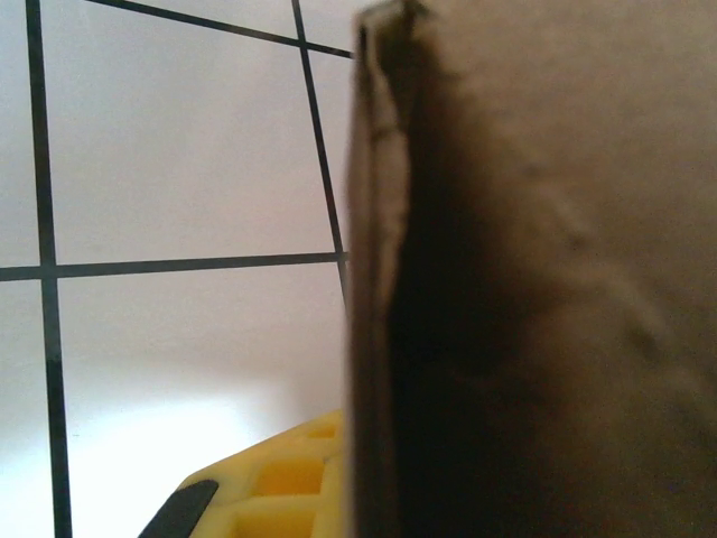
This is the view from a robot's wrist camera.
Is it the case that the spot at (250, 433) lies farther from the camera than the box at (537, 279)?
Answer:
No.
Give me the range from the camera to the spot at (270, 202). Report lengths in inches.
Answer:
~6.8 inches.
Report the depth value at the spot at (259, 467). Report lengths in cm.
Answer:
~6.9 centimetres.
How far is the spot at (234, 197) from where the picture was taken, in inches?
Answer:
~6.5 inches.
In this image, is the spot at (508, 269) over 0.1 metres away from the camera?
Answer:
Yes.
